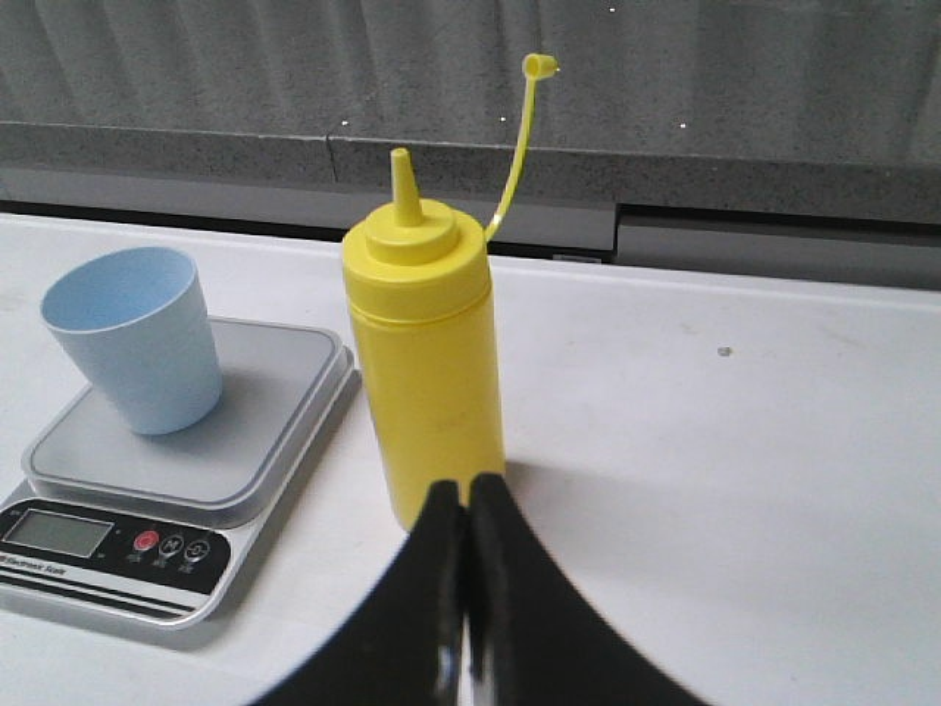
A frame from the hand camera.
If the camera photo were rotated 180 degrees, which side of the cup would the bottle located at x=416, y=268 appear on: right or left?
left
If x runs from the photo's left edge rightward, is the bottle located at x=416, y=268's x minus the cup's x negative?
no
